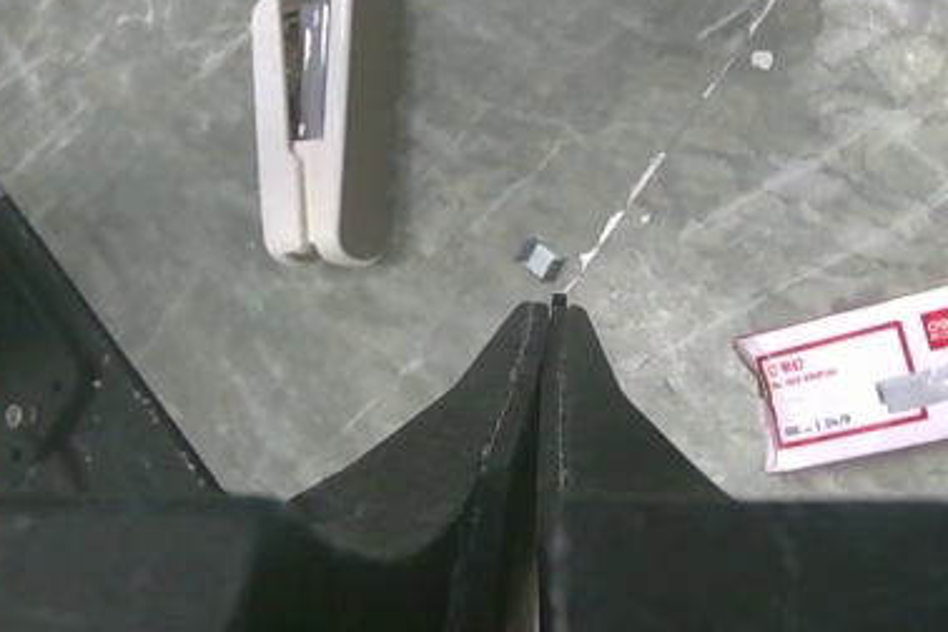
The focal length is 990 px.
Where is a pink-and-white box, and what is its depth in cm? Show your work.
Location: (886, 374)
Opposite edges: (855, 310), (890, 449)
Size in pixels = sqrt((890 - 855)^2 + (449 - 310)^2) = 143 px
Actual size: about 3.8 cm
Depth = focal length * actual size / size in pixels = 990 * 3.8 / 143 = 26.3 cm
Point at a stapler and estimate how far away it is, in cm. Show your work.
Location: (329, 53)
Opposite edges: (257, 119), (397, 119)
Size in pixels = 397 - 257 = 140 px
Actual size: about 5.1 cm
Depth = focal length * actual size / size in pixels = 990 * 5.1 / 140 = 36.1 cm
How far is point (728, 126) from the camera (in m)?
0.304
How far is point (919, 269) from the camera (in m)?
0.274
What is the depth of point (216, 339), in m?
0.398
